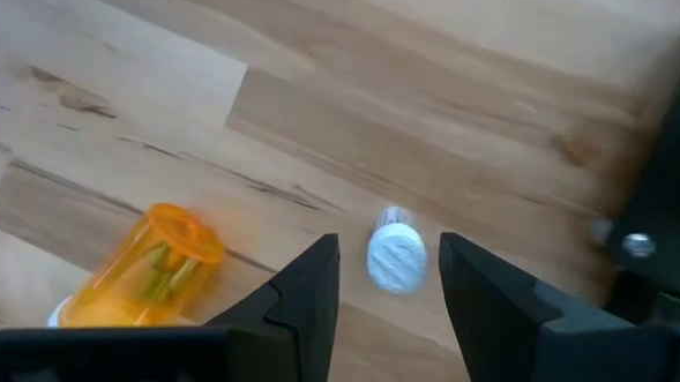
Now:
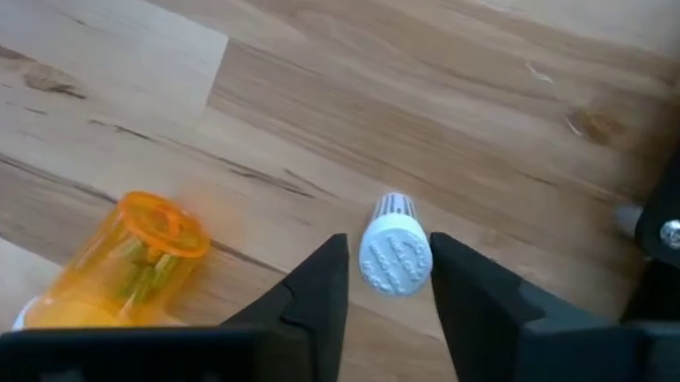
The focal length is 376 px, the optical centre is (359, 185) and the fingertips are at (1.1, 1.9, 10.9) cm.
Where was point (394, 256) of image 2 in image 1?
[394, 262]
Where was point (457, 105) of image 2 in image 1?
[452, 130]
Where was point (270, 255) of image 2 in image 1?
[278, 262]
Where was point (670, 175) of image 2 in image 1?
[636, 194]
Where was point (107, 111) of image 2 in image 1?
[135, 129]
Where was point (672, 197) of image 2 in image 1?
[639, 213]
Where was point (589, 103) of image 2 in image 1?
[566, 130]
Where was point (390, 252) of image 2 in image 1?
[391, 259]
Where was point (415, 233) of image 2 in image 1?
[414, 241]
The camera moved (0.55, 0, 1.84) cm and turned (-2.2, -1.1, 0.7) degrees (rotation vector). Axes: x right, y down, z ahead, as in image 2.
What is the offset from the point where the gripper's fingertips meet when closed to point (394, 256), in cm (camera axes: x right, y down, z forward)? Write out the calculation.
In image 1: (394, 262)
Lens distortion: small
Corrected for the turn = (394, 262) rotated by (2.2, 1.1, -0.7) degrees = (402, 247)
Disparity in y = 247 − 256 = -9 px, too small to triangulate
Depth ≈ 9.7 cm
Right of the camera = (x − centre x) × depth / focal length = (394 − 359) × 9.7 / 376 = 0.9 cm
Down from the camera = (y − centre y) × depth / focal length = (256 − 185) × 9.7 / 376 = 1.8 cm
Offset = (right, down, depth) − fingertips = (0.9, 1.8, 9.7) − (1.1, 1.9, 10.9) = (-0.2, -0.1, -1.2) cm
Between the fingers? yes
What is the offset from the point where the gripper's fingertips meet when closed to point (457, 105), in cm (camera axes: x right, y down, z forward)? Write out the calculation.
In image 1: (452, 130)
Lens distortion: small
Corrected for the turn = (452, 130) rotated by (2.2, 1.1, -0.7) degrees = (460, 114)
Disparity in y = 114 − 105 = 9 px, too small to triangulate
Depth ≈ 15.9 cm
Right of the camera = (x − centre x) × depth / focal length = (457 − 359) × 15.9 / 376 = 4.1 cm
Down from the camera = (y − centre y) × depth / focal length = (105 − 185) × 15.9 / 376 = -3.4 cm
Offset = (right, down, depth) − fingertips = (4.1, -3.4, 15.9) − (1.1, 1.9, 10.9) = (3.0, -5.3, 5.0) cm
Between the fingers? no
